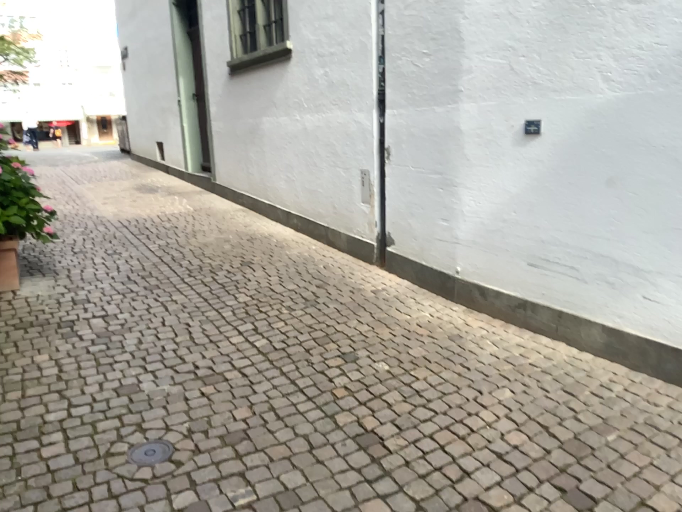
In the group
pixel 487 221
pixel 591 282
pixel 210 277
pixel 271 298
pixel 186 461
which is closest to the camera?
pixel 186 461

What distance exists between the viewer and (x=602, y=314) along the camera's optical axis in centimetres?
302

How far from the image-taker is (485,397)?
9.00 feet

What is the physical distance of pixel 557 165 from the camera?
3.12m

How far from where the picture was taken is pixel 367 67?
4535 mm

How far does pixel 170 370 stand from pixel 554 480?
2.01m

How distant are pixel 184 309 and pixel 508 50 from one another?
2.72 meters

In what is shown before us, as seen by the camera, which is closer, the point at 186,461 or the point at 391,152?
the point at 186,461

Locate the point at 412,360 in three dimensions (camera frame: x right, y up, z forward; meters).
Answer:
(0.44, -0.59, 3.16)

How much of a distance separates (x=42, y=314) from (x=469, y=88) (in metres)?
3.23

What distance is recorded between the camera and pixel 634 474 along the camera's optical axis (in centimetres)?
218

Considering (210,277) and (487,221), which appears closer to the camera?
(487,221)

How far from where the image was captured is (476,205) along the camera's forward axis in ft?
12.0

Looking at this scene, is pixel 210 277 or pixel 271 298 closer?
pixel 271 298

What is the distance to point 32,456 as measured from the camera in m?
2.32

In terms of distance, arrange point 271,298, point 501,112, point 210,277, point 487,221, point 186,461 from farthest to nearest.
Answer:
point 210,277
point 271,298
point 487,221
point 501,112
point 186,461

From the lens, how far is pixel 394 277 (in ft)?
14.7

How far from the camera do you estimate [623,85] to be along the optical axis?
2.75 m

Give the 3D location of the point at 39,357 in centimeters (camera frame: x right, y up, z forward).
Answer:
(-170, -58, 321)

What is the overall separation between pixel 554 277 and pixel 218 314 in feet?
7.23

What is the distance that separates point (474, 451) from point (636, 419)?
2.55 feet

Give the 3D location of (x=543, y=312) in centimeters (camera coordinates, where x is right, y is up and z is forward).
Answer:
(124, -33, 333)

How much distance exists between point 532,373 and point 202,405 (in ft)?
5.59
